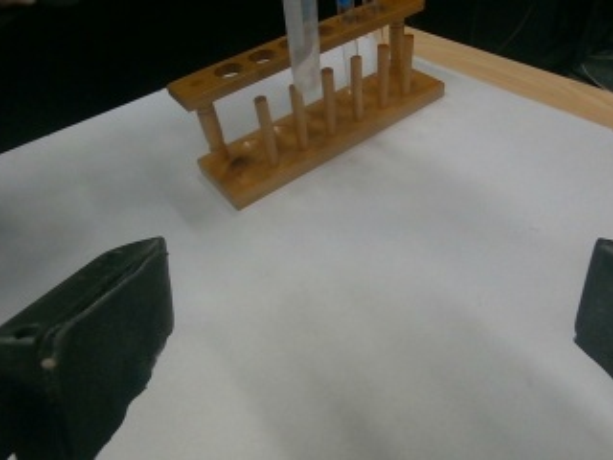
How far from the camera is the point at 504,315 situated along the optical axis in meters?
0.239

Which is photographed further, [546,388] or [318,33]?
[318,33]

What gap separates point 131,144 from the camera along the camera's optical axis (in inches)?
16.66

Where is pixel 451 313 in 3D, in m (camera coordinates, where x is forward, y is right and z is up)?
(0.246, 0.087, -0.050)

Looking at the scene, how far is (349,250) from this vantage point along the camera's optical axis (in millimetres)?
291

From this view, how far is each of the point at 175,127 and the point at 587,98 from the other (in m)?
0.426

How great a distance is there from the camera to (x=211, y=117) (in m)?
0.323

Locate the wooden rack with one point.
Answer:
(309, 115)

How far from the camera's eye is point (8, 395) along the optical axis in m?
0.059

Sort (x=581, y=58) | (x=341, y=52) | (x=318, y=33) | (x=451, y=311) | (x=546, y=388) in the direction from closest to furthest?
(x=546, y=388) → (x=451, y=311) → (x=318, y=33) → (x=341, y=52) → (x=581, y=58)

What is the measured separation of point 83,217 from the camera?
13.95 inches

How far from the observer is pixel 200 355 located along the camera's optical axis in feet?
0.823

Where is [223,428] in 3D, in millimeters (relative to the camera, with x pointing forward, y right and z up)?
(219, -43, -103)

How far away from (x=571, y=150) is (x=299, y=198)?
0.228m

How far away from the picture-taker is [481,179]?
32.2cm

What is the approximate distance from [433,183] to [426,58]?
262 mm

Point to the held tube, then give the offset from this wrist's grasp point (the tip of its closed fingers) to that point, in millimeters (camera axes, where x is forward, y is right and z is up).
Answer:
[301, 48], offset (197, -19, 141)

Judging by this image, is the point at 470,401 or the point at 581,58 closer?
the point at 470,401

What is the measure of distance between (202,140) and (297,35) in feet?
0.508
